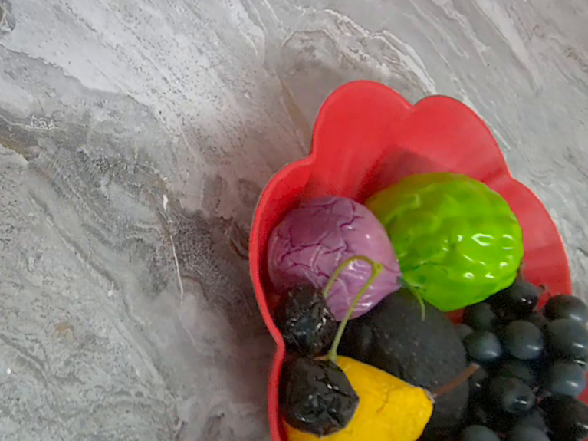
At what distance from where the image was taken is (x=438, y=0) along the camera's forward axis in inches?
18.84

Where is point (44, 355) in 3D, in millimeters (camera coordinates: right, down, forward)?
(-105, 56, 203)

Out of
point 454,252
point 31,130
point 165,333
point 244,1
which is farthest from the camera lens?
point 244,1

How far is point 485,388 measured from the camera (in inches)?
12.79

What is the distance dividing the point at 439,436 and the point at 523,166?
10.65 inches

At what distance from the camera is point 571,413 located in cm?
31.9

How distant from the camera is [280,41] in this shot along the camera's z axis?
344mm

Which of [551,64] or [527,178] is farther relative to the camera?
[551,64]

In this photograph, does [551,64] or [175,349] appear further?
[551,64]

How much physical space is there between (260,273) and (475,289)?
0.397ft

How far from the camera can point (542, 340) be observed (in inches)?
13.01

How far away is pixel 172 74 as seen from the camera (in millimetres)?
280

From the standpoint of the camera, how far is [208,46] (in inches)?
11.86

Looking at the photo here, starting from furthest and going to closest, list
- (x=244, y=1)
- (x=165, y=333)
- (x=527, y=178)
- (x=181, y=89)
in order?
(x=527, y=178) → (x=244, y=1) → (x=181, y=89) → (x=165, y=333)

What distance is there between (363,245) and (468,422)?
12.7cm

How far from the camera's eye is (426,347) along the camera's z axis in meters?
0.283

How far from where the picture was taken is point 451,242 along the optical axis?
30.5 cm

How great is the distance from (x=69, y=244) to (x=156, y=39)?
121 mm

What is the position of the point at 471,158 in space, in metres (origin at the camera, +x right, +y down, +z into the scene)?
(0.100, -0.036, 0.372)

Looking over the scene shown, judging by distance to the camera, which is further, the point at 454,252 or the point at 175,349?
the point at 454,252

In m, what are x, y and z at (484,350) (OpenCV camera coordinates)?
(0.094, 0.065, 0.332)

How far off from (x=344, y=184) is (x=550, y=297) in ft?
0.462

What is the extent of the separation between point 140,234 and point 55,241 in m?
0.044
